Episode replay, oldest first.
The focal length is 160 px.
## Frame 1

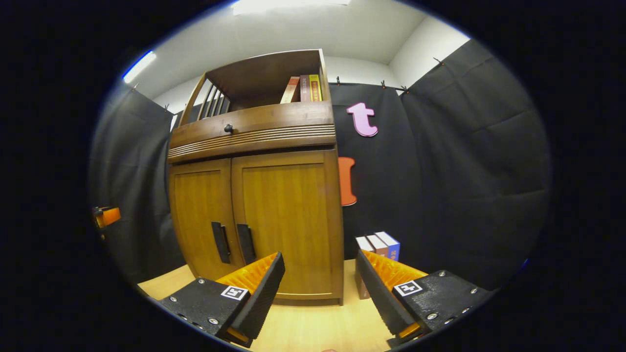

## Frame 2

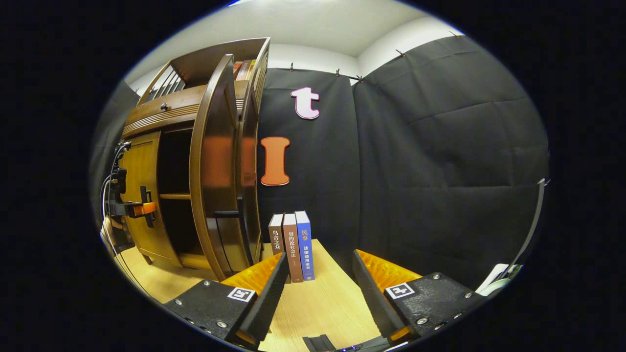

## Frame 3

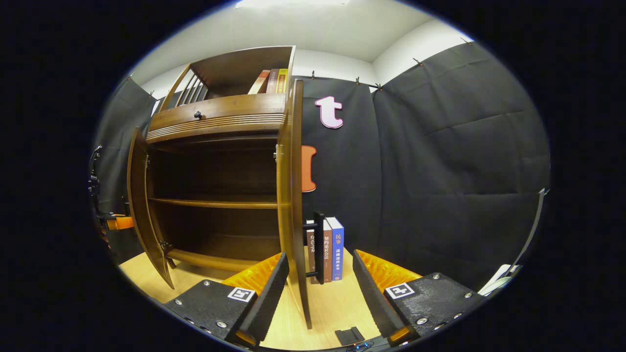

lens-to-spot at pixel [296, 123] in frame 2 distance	93.1 cm.
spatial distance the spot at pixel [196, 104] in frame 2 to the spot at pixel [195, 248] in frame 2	61.6 cm.
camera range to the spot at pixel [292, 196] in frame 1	39.0 cm.
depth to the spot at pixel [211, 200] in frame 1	38.8 cm.
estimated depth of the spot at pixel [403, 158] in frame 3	85.5 cm.
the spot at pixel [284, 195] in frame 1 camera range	39.1 cm.
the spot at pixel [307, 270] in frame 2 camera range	46.6 cm.
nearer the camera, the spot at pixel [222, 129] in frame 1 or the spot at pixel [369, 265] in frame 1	The spot at pixel [369, 265] in frame 1.
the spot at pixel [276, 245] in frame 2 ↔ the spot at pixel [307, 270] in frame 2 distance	16.7 cm.
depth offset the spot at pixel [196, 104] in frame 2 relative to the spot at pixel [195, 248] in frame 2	-13.2 cm.
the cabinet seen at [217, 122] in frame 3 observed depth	39.1 cm.
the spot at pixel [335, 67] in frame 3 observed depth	112.7 cm.
